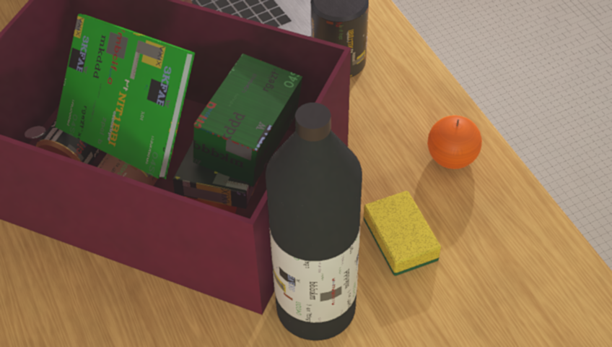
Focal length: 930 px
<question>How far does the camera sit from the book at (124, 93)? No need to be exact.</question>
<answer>101 centimetres</answer>
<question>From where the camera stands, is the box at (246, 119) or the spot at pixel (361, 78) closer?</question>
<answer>the box at (246, 119)</answer>
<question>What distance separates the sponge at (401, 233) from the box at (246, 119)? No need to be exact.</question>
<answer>22 centimetres</answer>
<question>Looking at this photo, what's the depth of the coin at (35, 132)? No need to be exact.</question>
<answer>112 centimetres</answer>
